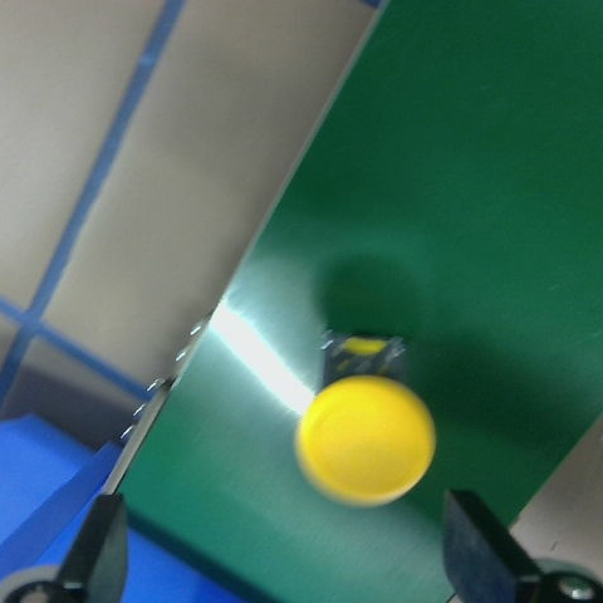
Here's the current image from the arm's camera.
By how much, and which way, is the yellow cap at (364, 442) off to the side of the gripper?
right 30 mm
How far past the fingertips, in the pointing direction, is the yellow cap at (364, 442)?
36 mm
